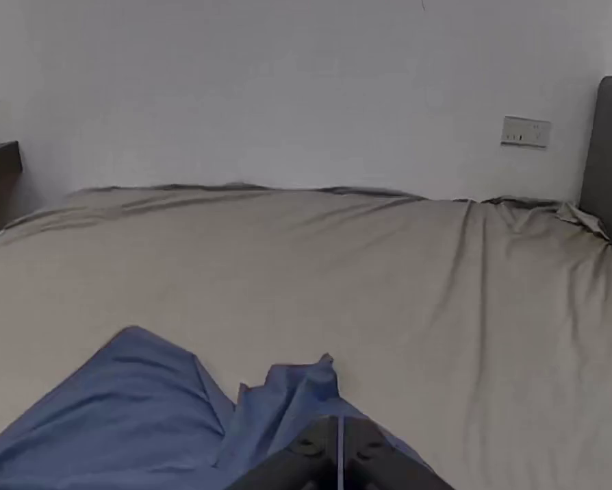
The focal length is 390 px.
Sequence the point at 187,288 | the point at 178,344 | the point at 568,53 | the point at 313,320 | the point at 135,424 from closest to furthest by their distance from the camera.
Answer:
the point at 135,424 → the point at 178,344 → the point at 313,320 → the point at 187,288 → the point at 568,53

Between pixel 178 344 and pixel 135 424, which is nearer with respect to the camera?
pixel 135 424

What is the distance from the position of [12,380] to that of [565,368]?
89.7 centimetres

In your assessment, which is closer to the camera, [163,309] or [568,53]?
[163,309]

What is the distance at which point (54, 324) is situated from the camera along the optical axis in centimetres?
63.7

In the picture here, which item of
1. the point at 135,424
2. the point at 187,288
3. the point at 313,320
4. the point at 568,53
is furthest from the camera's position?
the point at 568,53

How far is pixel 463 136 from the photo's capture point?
1.184 meters

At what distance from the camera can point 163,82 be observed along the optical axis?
1.220 m

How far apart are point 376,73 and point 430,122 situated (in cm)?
23.5

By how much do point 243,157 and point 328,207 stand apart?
361mm

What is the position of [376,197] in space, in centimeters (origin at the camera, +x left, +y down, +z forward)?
(-23.1, -15.8, 126.8)

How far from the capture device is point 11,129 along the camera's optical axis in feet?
4.435

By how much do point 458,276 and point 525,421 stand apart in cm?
39.2

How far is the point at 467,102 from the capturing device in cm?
113.4

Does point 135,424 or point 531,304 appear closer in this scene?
point 135,424

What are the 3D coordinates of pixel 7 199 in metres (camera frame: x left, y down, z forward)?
(1.415, -0.229, 1.500)

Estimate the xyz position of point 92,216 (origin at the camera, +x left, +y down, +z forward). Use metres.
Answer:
(0.690, -0.095, 1.141)

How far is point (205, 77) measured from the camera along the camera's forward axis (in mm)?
1202

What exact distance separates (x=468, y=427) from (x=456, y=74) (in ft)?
3.487

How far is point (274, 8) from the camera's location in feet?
3.560

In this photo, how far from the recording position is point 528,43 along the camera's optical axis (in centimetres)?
101.6

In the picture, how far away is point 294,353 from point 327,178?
826mm

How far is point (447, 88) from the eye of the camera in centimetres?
112.6
